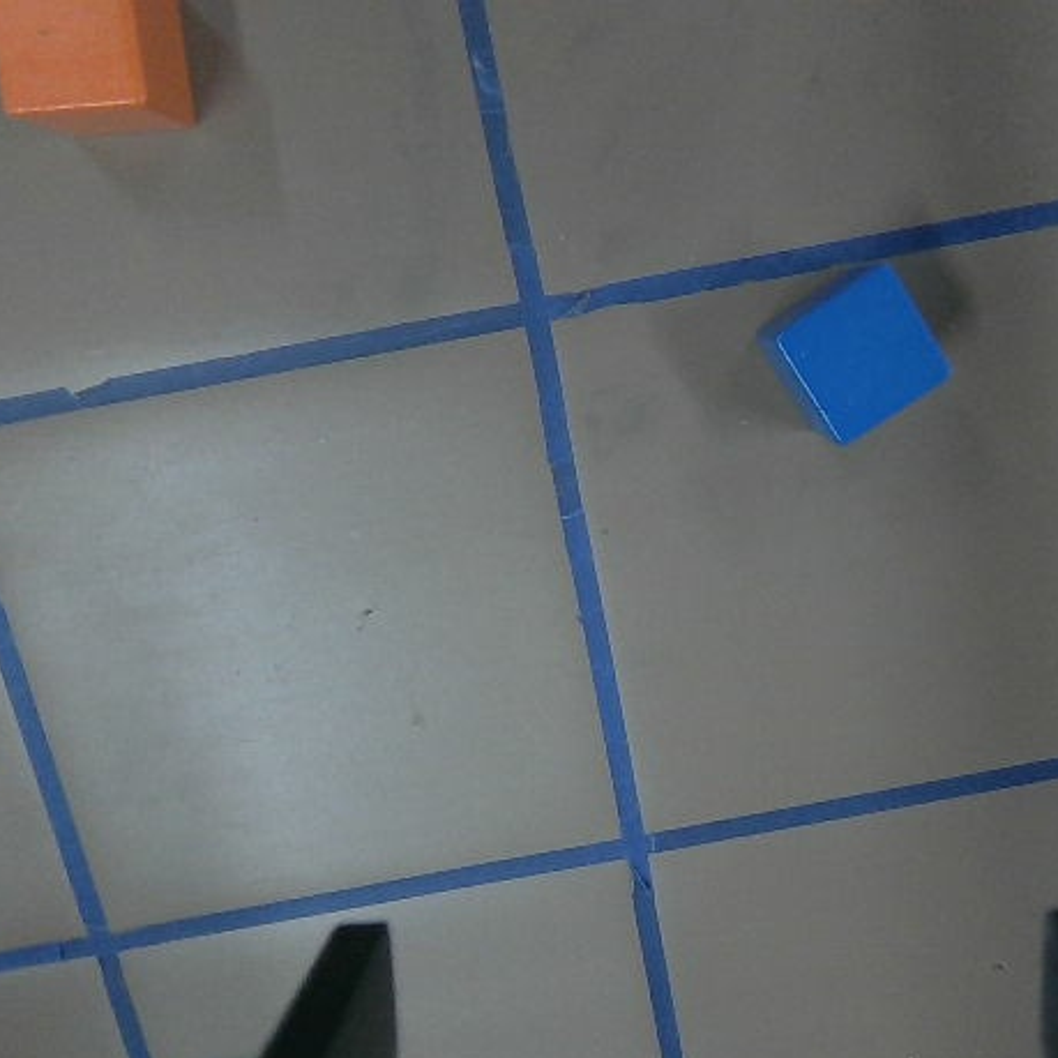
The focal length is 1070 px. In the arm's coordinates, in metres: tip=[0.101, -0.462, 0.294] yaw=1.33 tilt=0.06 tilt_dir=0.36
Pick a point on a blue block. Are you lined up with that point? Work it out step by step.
Blue block: at (854, 351)
Where the gripper would land: (638, 579)
Gap right in the image ≈ 0.078 m
Gap up in the image ≈ 0.092 m
Image right, in the arm's axes = (cos(yaw), sin(yaw)) = (cos(1.33), sin(1.33)) = (0.238, 0.971)
Image up, in the arm's axes = (-sin(yaw), cos(yaw)) = (-0.971, 0.238)
Move = gap right × image right + gap up × image up = 0.078 × (0.238, 0.971) + 0.092 × (-0.971, 0.238) = (-0.071, 0.098) m
Target = tip + move = (0.101, -0.462) + (-0.071, 0.098) = (0.030, -0.364) m
Distance to move = √((-0.071)² + 0.098²) = 0.121 m
Lined up (within 0.02 m)? 0.121 ≥ 0.02, so no
